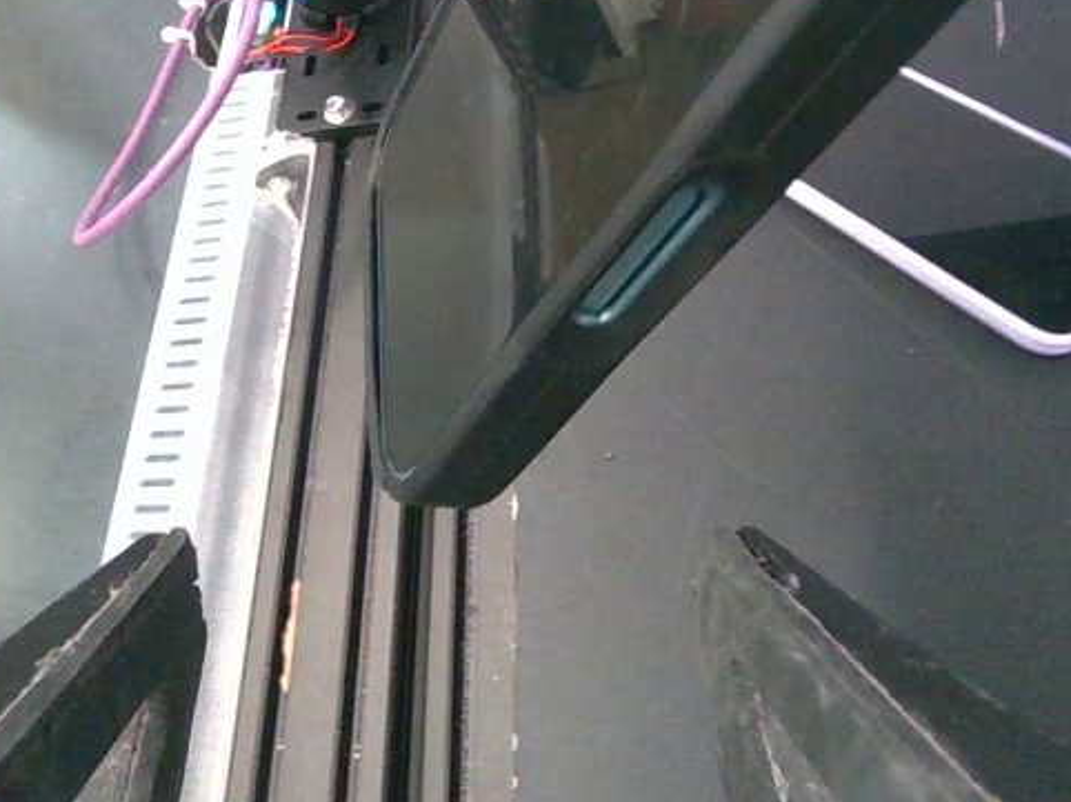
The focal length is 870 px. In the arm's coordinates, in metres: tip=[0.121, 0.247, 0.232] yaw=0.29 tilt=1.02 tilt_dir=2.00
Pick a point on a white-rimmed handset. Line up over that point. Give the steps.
White-rimmed handset: pixel (1014, 225)
Spot straight below the gripper: (595, 729)
Gap right in the image ~ 0.175 m
Gap up in the image ~ 0.168 m
Image right, in the arm's axes = (cos(yaw), sin(yaw)) = (cos(0.29), sin(0.29)) = (0.958, 0.286)
Image up, in the arm's axes = (-sin(yaw), cos(yaw)) = (-0.286, 0.958)
Move = gap right * image right + gap up * image up = 0.175 * (0.958, 0.286) + 0.168 * (-0.286, 0.958) = (0.120, 0.211) m
Goal = tip + move = (0.121, 0.247) + (0.120, 0.211) = (0.241, 0.458) m
Length of the move = sqrt(0.120**2 + 0.211**2) = 0.243 m
Lined up already (within 0.02 m)? 0.243 >= 0.02, so no
